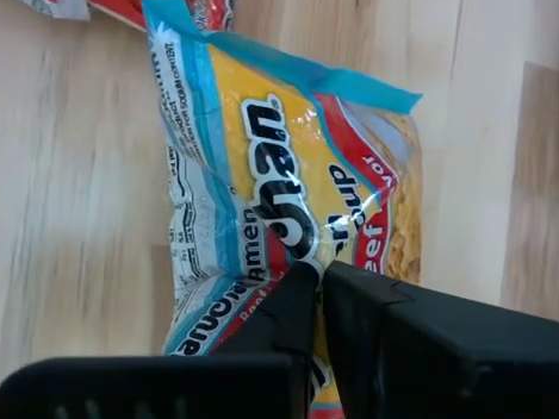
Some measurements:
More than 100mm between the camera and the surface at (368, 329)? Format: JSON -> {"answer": false}
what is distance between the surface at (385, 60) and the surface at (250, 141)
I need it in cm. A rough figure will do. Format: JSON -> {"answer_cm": 11}
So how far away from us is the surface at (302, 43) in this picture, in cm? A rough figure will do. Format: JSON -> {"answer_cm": 17}
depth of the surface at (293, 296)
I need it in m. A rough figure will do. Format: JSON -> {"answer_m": 0.08}
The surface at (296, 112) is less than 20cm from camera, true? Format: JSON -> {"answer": true}
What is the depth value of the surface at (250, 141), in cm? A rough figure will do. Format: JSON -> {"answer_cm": 9}
